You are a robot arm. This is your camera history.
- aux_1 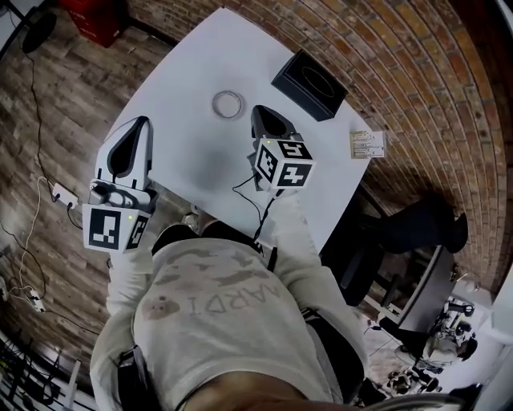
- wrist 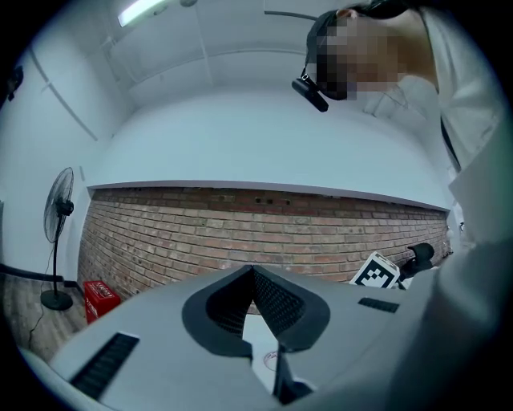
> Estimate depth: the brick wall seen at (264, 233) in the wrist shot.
It's roughly 74.3 centimetres from the lens.
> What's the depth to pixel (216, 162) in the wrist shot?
Looks like 77.2 centimetres.
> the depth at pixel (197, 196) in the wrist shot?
Depth: 85.5 centimetres.
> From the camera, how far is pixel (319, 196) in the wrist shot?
About 83.1 centimetres.
